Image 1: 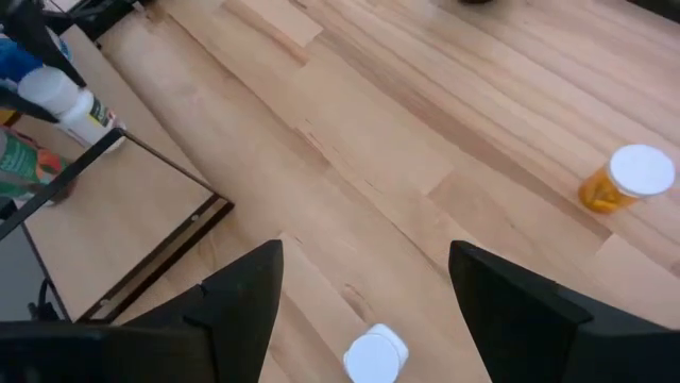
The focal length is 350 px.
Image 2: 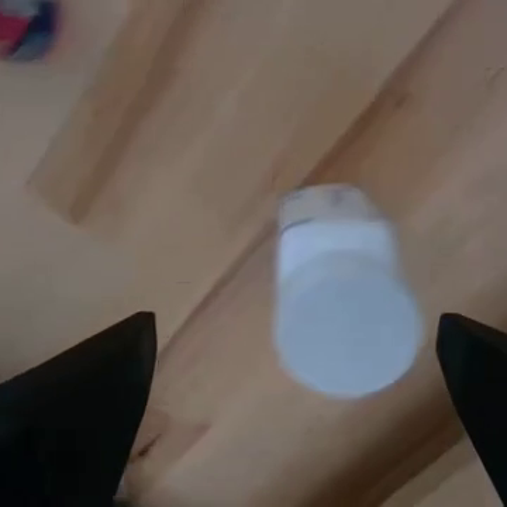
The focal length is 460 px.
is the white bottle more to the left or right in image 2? Right
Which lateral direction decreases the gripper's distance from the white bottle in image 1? Left
